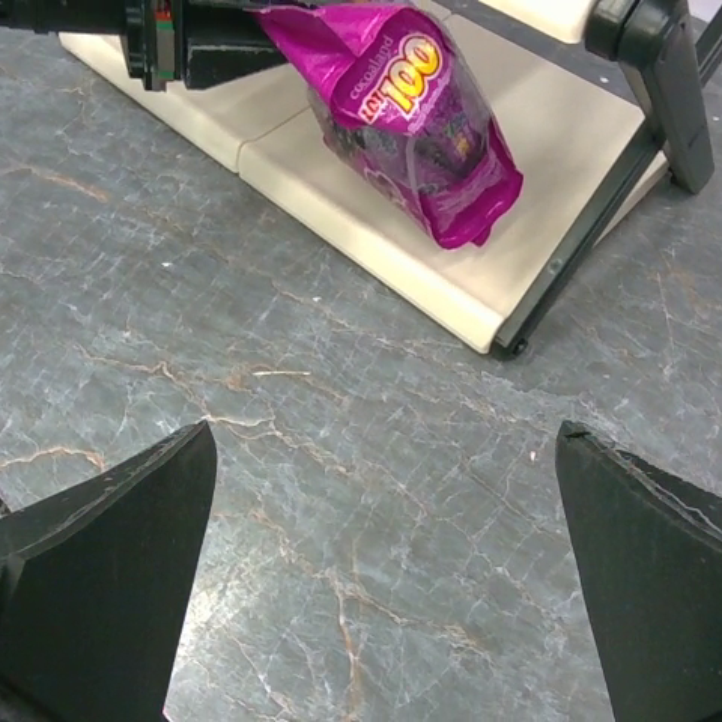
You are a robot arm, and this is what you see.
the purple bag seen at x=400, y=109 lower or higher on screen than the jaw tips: higher
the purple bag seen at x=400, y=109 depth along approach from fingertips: 7 inches
